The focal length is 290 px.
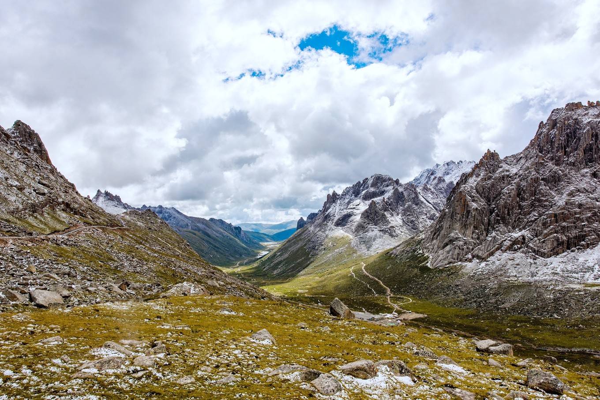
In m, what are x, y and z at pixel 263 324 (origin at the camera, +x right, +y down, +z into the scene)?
(-6.23, 21.03, 49.06)

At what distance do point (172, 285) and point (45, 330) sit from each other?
150 ft

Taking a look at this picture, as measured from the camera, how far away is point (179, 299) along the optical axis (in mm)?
60281

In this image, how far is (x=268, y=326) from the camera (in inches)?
1913

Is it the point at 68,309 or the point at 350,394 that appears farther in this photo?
the point at 68,309

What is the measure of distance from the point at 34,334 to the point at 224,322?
24.1m

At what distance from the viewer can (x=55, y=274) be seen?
55.7 metres

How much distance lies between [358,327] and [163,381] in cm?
4465

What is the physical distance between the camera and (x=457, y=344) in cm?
5278

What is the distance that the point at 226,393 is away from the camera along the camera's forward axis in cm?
1958

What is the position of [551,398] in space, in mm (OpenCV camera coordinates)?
(24535, 19310, 28297)

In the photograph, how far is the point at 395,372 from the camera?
1147 inches

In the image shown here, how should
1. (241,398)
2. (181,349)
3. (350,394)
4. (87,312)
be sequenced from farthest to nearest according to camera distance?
(87,312) → (181,349) → (350,394) → (241,398)

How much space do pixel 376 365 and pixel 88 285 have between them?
54.2m

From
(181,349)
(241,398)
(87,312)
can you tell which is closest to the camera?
(241,398)

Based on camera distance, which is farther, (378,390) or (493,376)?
(493,376)

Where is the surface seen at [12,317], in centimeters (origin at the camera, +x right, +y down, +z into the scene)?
(-3125, 1279, 3152)

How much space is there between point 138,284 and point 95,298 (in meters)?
21.1

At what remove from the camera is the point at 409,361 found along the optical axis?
3612 centimetres

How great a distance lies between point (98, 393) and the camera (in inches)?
660

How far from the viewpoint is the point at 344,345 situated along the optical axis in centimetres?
4144

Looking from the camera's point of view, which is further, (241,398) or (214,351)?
(214,351)

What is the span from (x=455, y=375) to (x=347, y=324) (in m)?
28.0
